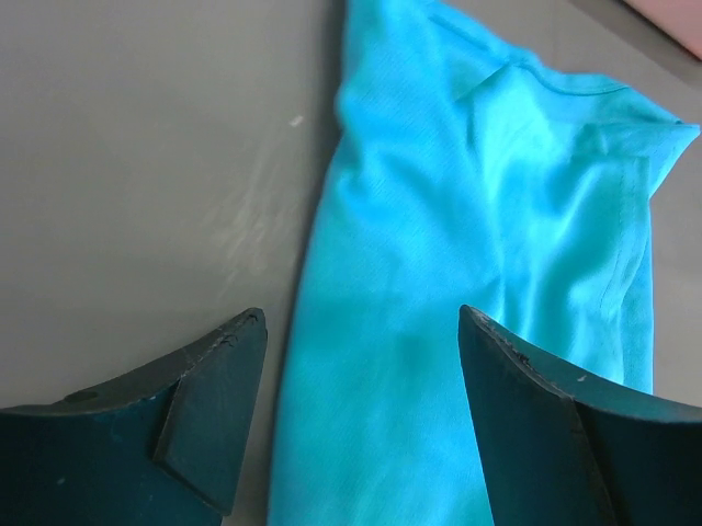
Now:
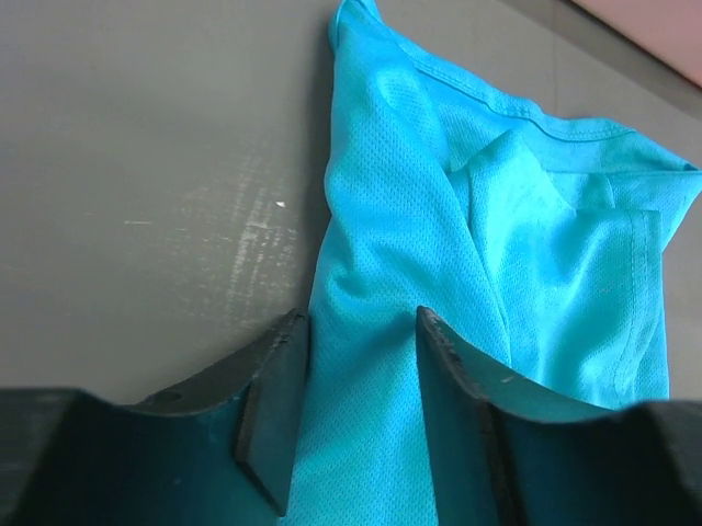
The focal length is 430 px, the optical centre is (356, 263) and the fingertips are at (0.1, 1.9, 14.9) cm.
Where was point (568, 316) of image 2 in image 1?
[560, 246]
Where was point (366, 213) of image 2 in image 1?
[375, 124]
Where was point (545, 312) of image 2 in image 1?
[538, 242]
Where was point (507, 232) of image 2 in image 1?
[504, 165]
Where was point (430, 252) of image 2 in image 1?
[432, 163]
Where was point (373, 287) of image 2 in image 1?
[381, 190]
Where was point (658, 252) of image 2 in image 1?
[646, 193]
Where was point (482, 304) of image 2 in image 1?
[478, 219]
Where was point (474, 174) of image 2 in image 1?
[475, 98]
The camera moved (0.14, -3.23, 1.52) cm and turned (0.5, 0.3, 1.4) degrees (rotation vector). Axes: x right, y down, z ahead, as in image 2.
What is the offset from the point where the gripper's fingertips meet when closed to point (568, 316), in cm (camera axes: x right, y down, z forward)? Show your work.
Match in image 1: (560, 246)
Lens distortion: small
With the camera's turn undone = (560, 246) rotated by (-0.5, -0.3, -1.4) degrees = (557, 245)
Shift in y = 245 - 316 = -71 px
Pixels from centre = 245 - 263 = -18 px
Depth = (focal length * move down - pixels from centre * move ahead) / shift = (430 * (-3.23) - (-18) * 1.52) / (-71) = (-1388.9 - (-27.36)) / (-71) = -1361.54 / (-71) = 19.2 cm
Right of the camera = (x - centre x) * depth / focal length = (568 - 356) * 19.2 / 430 = 9.5 cm
Down from the camera = (y - centre y) * depth / focal length = (316 - 263) * 19.2 / 430 = 2.4 cm
Offset = (right, down, depth) - fingertips = (9.5, 2.4, 19.2) - (0.1, 1.9, 14.9) = (9.4, 0.5, 4.3) cm
Between the fingers? no
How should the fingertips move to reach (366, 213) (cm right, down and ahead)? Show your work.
Match in image 1: (375, 124)
Lens distortion: small
With the camera's turn undone = (375, 124) rotated by (-0.5, -0.3, -1.4) degrees = (369, 128)
Shift in y = 128 - 213 = -85 px
Pixels from centre = 128 - 263 = -135 px
Depth = (focal length * move down - pixels from centre * move ahead) / shift = (430 * (-3.23) - (-135) * 1.52) / (-85) = (-1388.9 - (-205.2)) / (-85) = -1183.7 / (-85) = 13.9 cm
Right of the camera = (x - centre x) * depth / focal length = (366 - 356) * 13.9 / 430 = 0.3 cm
Down from the camera = (y - centre y) * depth / focal length = (213 - 263) * 13.9 / 430 = -1.6 cm
Offset = (right, down, depth) - fingertips = (0.3, -1.6, 13.9) - (0.1, 1.9, 14.9) = (0.2, -3.5, -1.0) cm
Between the fingers? no
